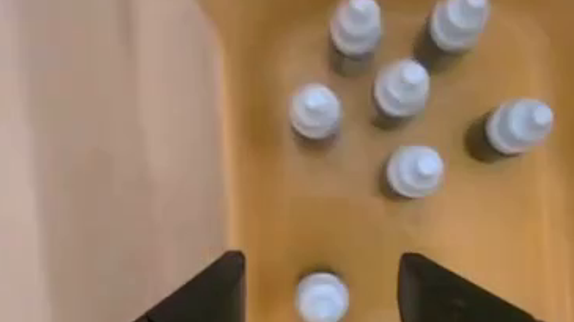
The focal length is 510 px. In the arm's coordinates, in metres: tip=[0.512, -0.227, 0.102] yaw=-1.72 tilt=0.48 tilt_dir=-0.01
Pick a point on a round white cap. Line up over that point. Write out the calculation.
Round white cap: at (321, 297)
Going straight down, the gripper lands at: (318, 276)
Error right in the image ≈ 0.001 m
Error up in the image ≈ -0.007 m
Image right, in the arm's axes = (cos(yaw), sin(yaw)) = (cos(-1.72), sin(-1.72)) = (-0.149, -0.989)
Image up, in the arm's axes = (-sin(yaw), cos(yaw)) = (0.989, -0.149)
Move = error right · image right + error up · image up = 0.001 · (-0.149, -0.989) + (-0.007) · (0.989, -0.149) = (-0.007, 0.000) m
Target = tip + move = (0.512, -0.227) + (-0.007, 0.000) = (0.505, -0.227) m
Distance to move = √((-0.007)² + 0.000²) = 0.007 m
Lined up before moving (within 0.02 m)? 0.007 < 0.02, so yes
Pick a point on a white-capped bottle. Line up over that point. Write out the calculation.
White-capped bottle: at (459, 14)
Going straight down, the gripper lands at: (318, 276)
Error right in the image ≈ 0.046 m
Error up in the image ≈ 0.084 m
Image right, in the arm's axes = (cos(yaw), sin(yaw)) = (cos(-1.72), sin(-1.72)) = (-0.149, -0.989)
Image up, in the arm's axes = (-sin(yaw), cos(yaw)) = (0.989, -0.149)
Move = error right · image right + error up · image up = 0.046 · (-0.149, -0.989) + 0.084 · (0.989, -0.149) = (0.076, -0.058) m
Target = tip + move = (0.512, -0.227) + (0.076, -0.058) = (0.588, -0.285) m
Distance to move = √(0.076² + (-0.058)²) = 0.096 m
Lined up before moving (within 0.02 m)? 0.096 ≥ 0.02, so no
